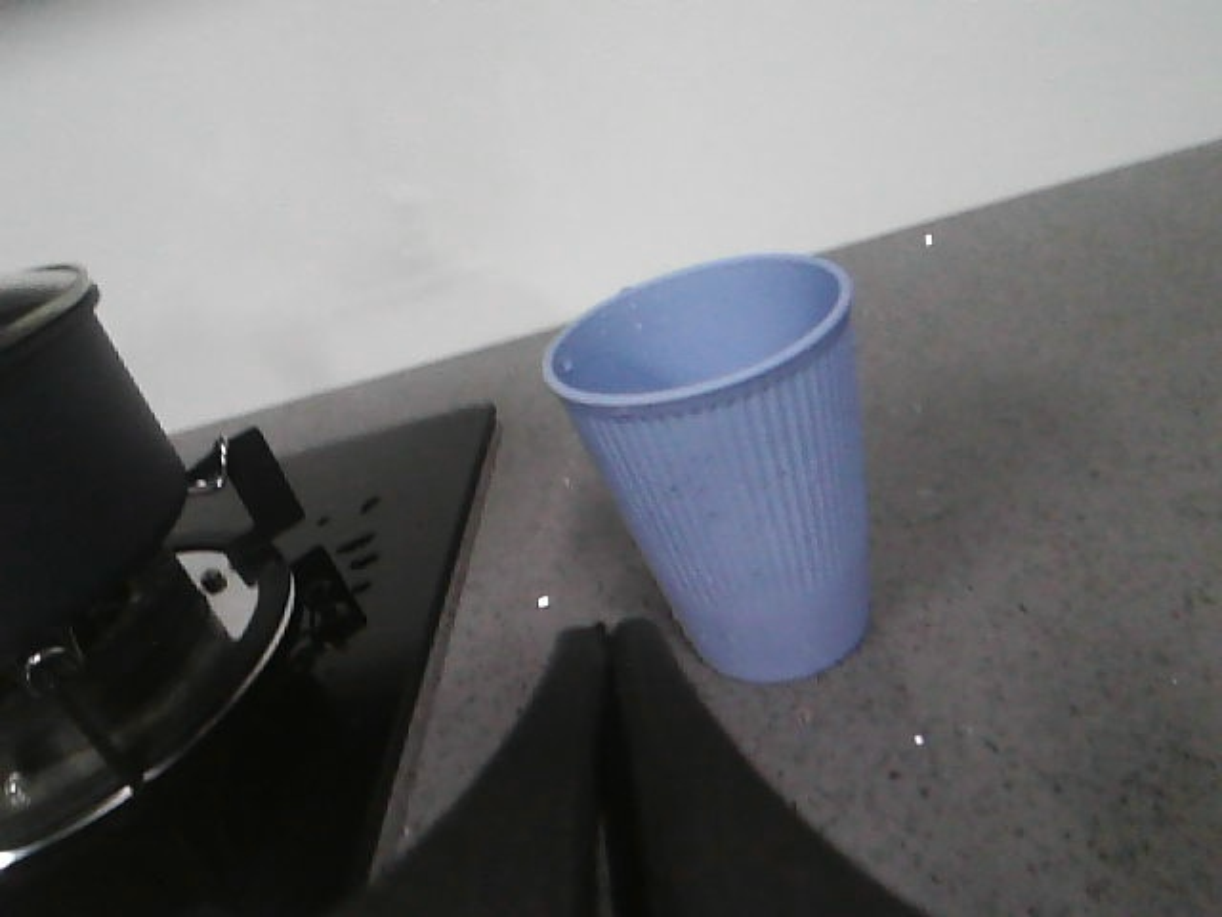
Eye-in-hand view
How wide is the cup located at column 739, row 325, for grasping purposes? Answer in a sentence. The width of the cup located at column 739, row 325 is 66 millimetres.
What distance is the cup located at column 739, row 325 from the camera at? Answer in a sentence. Seen from the camera, the cup located at column 739, row 325 lies at a depth of 277 millimetres.
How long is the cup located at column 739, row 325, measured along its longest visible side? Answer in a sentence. The actual length of the cup located at column 739, row 325 is close to 118 millimetres.
